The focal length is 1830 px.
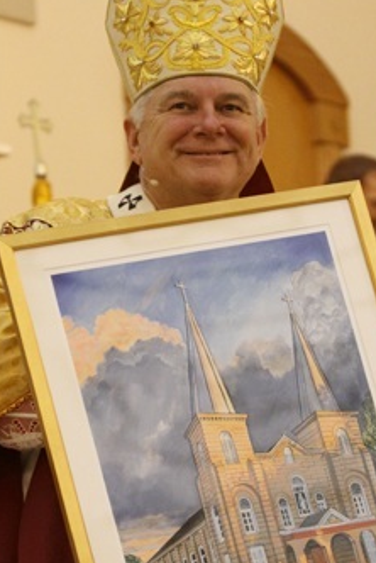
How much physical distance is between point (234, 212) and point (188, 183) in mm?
150

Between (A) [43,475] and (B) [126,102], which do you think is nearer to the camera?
(A) [43,475]

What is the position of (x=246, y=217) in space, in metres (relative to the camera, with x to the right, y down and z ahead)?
(0.09, -0.10, 2.96)

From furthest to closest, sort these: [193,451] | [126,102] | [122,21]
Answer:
[126,102] → [122,21] → [193,451]

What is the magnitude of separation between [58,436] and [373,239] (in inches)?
24.6

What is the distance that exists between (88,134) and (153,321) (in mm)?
6361

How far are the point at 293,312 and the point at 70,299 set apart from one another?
14.3 inches

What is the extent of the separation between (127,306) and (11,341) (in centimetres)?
22

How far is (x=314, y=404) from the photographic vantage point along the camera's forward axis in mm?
2861

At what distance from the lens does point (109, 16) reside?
3.58 metres

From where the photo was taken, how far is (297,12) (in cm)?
1049

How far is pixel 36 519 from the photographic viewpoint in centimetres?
297

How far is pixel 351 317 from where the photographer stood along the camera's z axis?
2.93 m

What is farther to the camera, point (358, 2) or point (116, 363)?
point (358, 2)

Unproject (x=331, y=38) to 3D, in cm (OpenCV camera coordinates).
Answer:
(83, -141, 1062)

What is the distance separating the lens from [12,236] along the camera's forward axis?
9.27 feet

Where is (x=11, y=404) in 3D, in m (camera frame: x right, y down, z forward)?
(-0.28, 0.20, 2.94)

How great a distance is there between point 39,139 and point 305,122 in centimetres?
207

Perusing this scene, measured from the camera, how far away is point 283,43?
10320 mm

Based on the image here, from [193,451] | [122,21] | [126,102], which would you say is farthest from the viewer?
[126,102]

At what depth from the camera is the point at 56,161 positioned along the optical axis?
9.05m

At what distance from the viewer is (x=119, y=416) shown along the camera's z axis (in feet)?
9.21

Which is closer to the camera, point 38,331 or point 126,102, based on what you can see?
point 38,331
